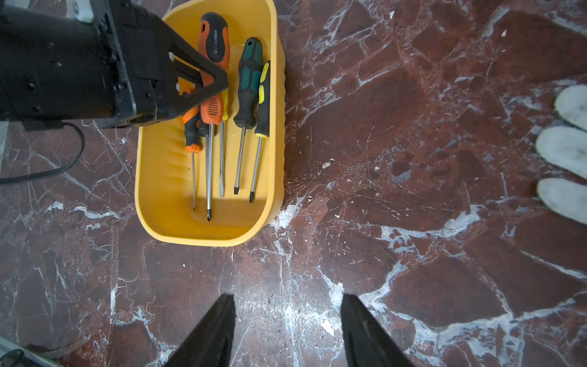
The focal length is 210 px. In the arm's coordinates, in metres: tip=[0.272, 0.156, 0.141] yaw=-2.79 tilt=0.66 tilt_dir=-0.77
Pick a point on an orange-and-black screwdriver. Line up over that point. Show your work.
Orange-and-black screwdriver: pixel (213, 38)
Spot straight below the gripper: (328, 250)
Error right in the picture ~ -0.099 m
Error up in the picture ~ 0.196 m
Picture right, in the arm's axes = (cos(yaw), sin(yaw)) = (cos(-2.79), sin(-2.79)) = (-0.939, -0.344)
Picture up, in the arm's axes = (-sin(yaw), cos(yaw)) = (0.344, -0.939)
Move = error right * picture right + error up * picture up = -0.099 * (-0.939, -0.344) + 0.196 * (0.344, -0.939) = (0.160, -0.150) m
Goal = tip + move = (0.272, 0.156) + (0.160, -0.150) = (0.432, 0.006) m
Length of the move = sqrt(0.160**2 + (-0.150)**2) = 0.219 m
Already lined up (within 0.02 m)? 0.219 >= 0.02, so no
